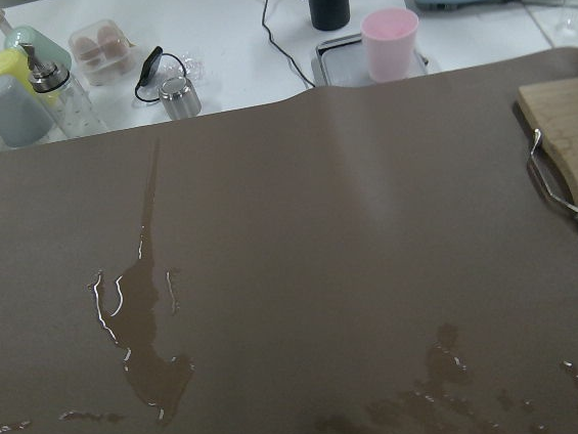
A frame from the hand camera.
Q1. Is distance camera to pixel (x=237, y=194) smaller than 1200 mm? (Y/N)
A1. Y

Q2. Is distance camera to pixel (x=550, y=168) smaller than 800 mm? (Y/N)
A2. Y

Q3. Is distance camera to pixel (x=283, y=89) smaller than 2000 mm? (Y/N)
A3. Y

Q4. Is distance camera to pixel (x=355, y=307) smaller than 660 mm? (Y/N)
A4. Y

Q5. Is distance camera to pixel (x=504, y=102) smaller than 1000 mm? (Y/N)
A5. Y

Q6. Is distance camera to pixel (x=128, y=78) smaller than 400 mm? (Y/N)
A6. N

